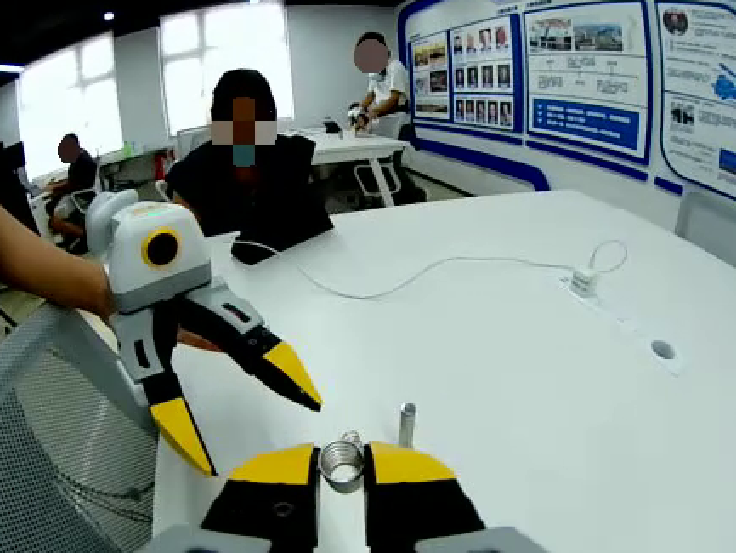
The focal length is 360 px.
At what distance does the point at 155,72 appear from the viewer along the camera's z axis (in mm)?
3405

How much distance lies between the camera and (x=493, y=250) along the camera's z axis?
64.6cm

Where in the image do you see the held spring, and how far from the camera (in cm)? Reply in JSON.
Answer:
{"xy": [342, 458], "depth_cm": 11.2}

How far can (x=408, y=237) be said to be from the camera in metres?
0.717

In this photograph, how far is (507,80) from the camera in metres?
2.621

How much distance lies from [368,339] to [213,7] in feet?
16.124

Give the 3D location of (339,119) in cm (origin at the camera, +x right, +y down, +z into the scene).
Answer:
(-35.9, -206.1, 440.0)

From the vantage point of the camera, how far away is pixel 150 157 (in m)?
3.823

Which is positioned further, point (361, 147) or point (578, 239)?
point (361, 147)

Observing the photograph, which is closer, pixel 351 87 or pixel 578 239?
pixel 578 239

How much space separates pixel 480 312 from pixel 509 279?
0.113 meters

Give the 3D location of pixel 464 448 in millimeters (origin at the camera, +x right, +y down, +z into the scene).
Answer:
(86, 148, 279)

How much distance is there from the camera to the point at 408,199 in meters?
2.733

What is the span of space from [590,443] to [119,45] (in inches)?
210.44

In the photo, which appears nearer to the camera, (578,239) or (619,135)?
(578,239)

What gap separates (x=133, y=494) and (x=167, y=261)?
0.233 m

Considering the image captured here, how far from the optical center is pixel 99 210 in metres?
0.188

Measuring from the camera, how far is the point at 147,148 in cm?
377.1
